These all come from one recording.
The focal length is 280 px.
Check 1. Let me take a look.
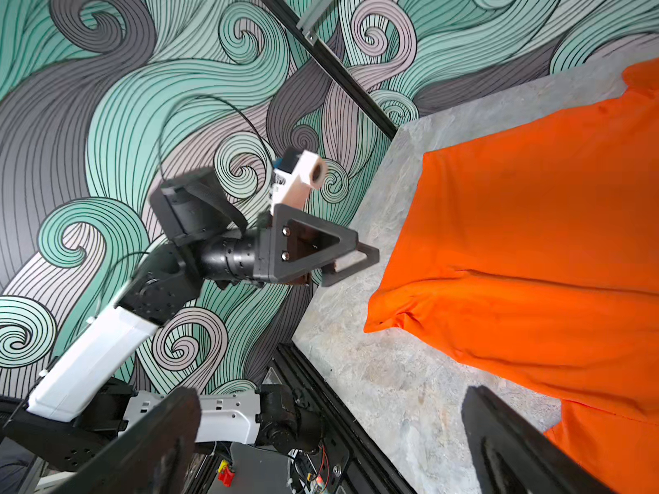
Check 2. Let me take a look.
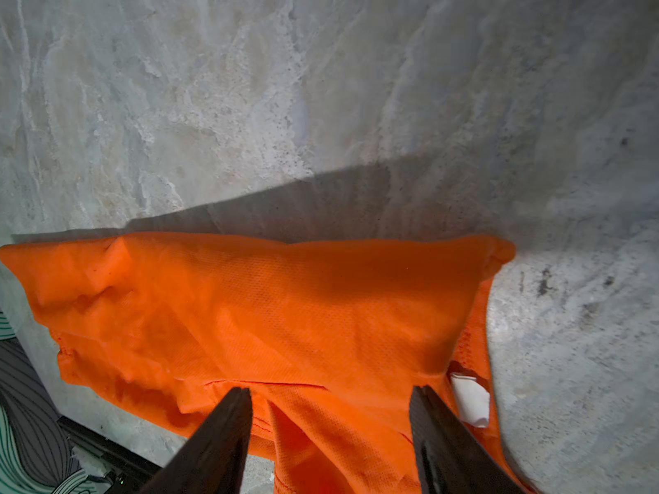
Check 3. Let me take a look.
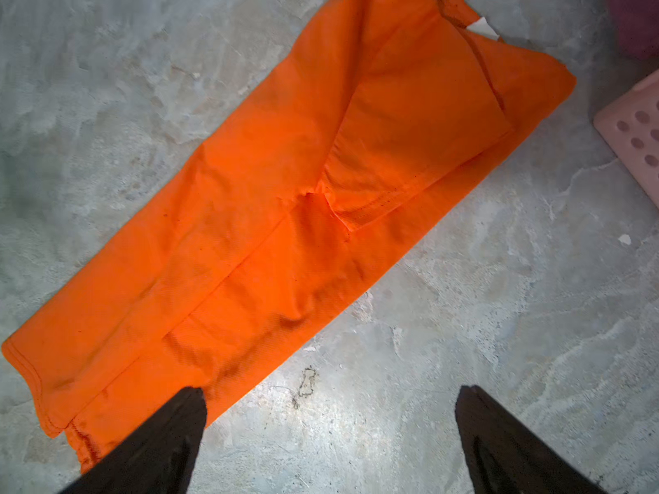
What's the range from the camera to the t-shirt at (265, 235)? 25.9 centimetres
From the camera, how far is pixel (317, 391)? 25.9 centimetres
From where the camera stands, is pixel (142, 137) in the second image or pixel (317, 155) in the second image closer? Pixel (317, 155) in the second image
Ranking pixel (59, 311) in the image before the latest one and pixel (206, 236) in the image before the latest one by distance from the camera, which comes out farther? Pixel (59, 311) in the image before the latest one
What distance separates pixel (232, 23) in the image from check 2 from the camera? 13.2 centimetres
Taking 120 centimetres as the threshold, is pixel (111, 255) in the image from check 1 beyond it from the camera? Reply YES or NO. NO
